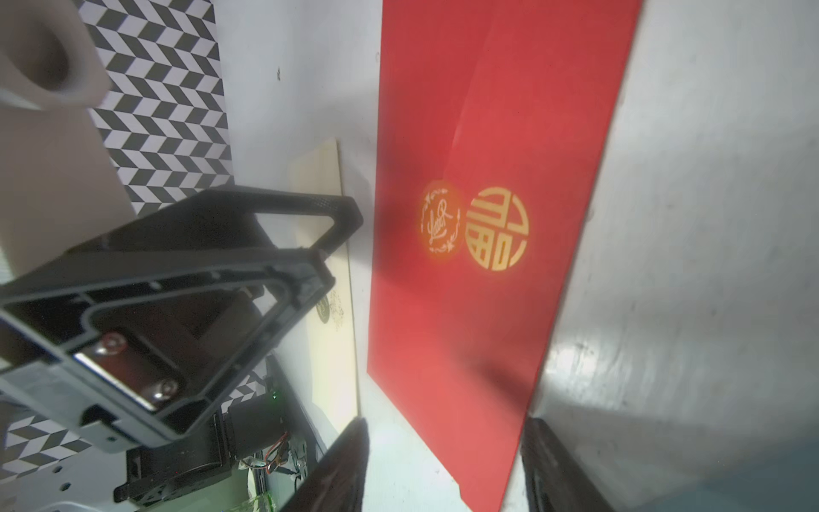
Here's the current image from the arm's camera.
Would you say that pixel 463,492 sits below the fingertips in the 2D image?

yes

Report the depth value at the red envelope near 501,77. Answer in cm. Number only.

8.8

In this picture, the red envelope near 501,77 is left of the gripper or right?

right

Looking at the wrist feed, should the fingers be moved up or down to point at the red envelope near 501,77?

up

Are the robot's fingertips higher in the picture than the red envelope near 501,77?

no

